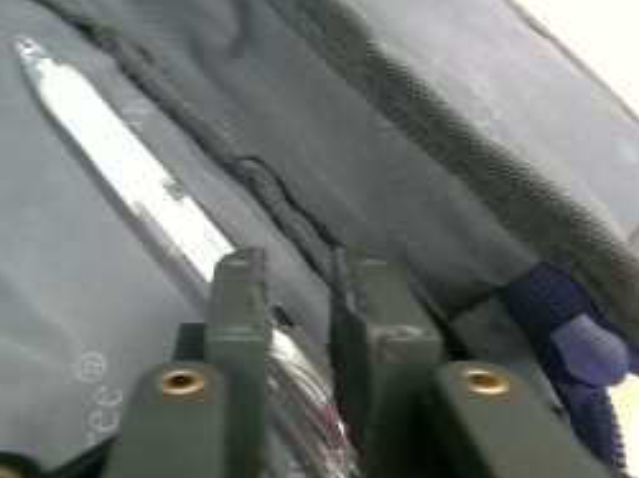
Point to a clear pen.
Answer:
(136,179)

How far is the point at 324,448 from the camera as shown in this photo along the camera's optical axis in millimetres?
95

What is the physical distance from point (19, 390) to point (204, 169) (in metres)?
0.064

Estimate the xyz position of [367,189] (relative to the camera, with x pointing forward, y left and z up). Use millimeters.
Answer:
(119, -10, 10)

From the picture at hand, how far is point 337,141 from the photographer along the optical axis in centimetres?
11.8

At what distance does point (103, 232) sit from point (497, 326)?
0.279 ft

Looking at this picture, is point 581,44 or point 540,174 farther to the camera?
point 581,44

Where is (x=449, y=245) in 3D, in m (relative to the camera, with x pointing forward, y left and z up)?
(0.112, -0.025, -0.001)

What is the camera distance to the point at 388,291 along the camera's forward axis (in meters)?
0.084

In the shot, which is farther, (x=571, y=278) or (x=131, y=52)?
(x=131, y=52)

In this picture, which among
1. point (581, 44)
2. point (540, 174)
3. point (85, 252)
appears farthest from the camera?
point (581, 44)

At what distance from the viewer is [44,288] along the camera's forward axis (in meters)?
0.110

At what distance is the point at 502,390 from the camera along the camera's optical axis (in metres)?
0.069

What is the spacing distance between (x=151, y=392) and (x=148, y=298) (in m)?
0.057

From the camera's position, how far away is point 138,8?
13.8 centimetres

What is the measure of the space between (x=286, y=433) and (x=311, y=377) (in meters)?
0.011

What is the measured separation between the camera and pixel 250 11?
118mm

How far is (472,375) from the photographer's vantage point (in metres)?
0.072
